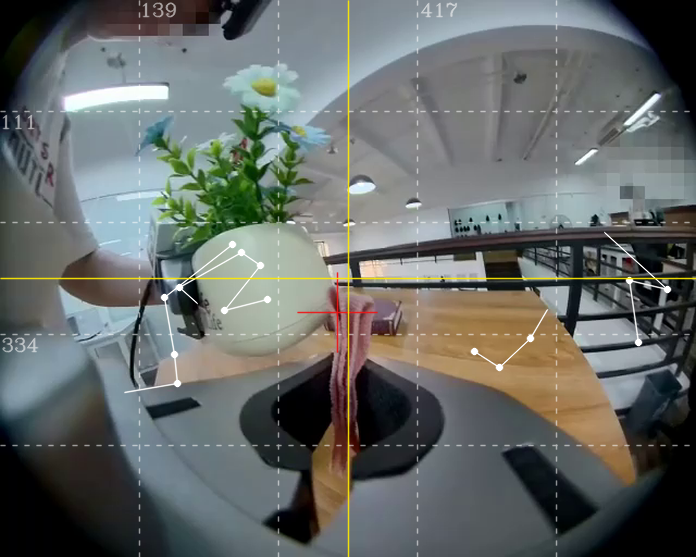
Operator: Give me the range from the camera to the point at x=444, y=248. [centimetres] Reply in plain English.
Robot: It's about 74 cm away.
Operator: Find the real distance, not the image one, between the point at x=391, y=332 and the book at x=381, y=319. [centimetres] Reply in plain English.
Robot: The distance is about 5 cm.
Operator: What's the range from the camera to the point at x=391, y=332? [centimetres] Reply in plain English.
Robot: Its depth is about 41 cm.
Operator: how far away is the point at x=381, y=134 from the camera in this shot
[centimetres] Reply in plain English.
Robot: The camera is 293 cm from the point at x=381, y=134.
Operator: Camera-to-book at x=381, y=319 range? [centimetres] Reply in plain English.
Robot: About 43 cm from the camera.
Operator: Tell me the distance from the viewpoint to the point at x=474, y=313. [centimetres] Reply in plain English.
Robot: It's about 43 cm away.
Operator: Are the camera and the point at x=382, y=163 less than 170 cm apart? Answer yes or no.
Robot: no
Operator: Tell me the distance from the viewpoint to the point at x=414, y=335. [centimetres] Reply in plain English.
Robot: I'd estimate 40 cm.
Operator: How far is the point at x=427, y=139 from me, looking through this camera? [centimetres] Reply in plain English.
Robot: Depth: 311 cm.
